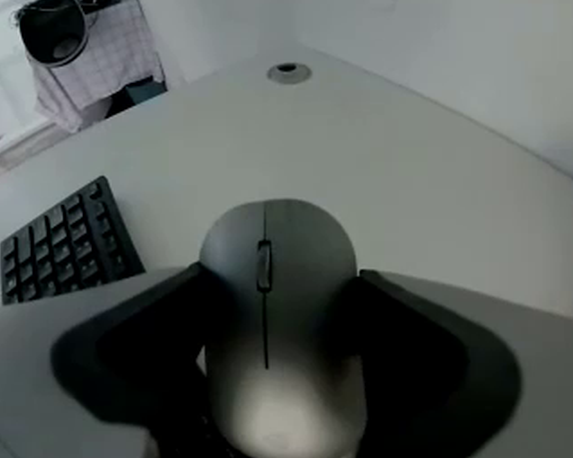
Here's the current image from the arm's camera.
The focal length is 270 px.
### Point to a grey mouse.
(268,360)

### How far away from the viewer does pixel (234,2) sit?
450 millimetres

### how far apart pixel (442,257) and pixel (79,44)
1460 millimetres

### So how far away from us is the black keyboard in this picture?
194 millimetres

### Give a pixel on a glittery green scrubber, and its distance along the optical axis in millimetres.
I can't find the glittery green scrubber in this picture.

